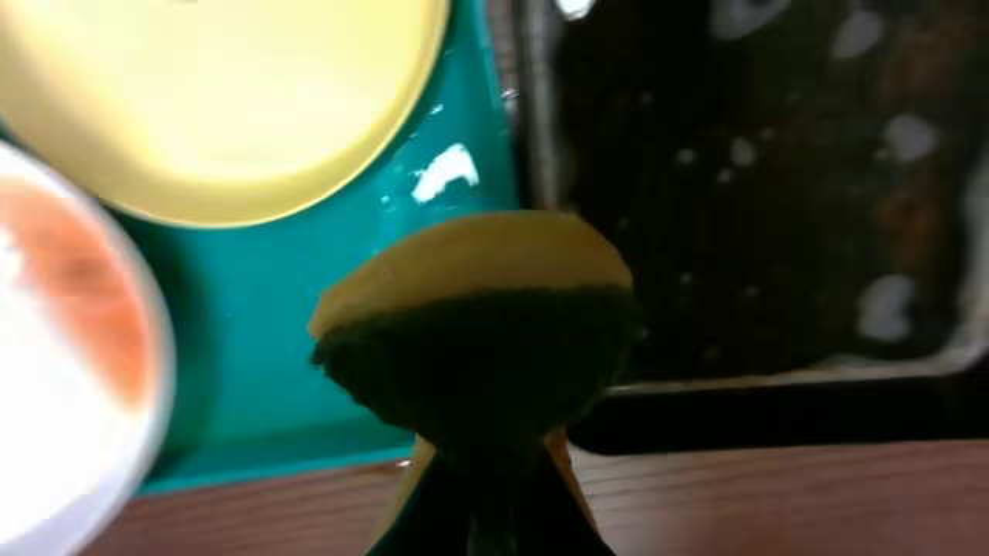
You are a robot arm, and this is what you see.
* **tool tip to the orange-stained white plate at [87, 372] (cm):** 22
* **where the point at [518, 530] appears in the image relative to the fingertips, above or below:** below
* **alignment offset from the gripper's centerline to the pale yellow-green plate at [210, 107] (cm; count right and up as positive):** -11, 5
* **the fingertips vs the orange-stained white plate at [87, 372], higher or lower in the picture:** lower
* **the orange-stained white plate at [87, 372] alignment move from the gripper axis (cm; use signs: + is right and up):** -18, -6
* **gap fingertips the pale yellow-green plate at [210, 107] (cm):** 18
